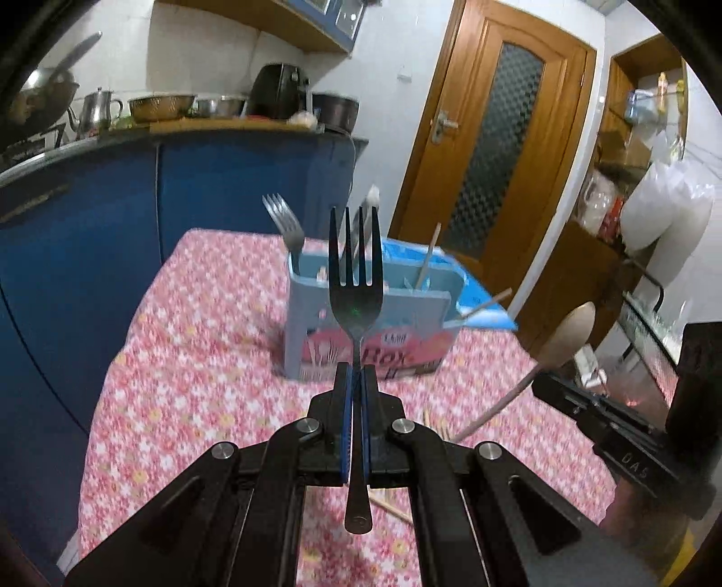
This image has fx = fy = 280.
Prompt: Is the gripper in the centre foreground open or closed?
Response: It is closed around the handle of a fork.

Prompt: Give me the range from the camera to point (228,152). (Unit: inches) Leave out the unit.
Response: 22.3

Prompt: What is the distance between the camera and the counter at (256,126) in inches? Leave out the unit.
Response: 23.0

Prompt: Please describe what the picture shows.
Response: The picture shows a gripper holding a fork upright in a kitchen, in front of a blue utensil box on a table with a pink floral cover, while another gripper at the right holds a spoon.

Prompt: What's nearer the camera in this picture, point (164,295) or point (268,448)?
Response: point (268,448)

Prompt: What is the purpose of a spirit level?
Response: A spirit level is used to check whether a surface is perfectly horizontal or vertical.

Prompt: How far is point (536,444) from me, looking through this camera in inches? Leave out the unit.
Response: 9.7

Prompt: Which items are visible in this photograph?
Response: Forks, a spoon, a blue utensil box, a table with a floral cover, pots and pans, a kettle, blue cabinets, shelves and a wooden door are visible.

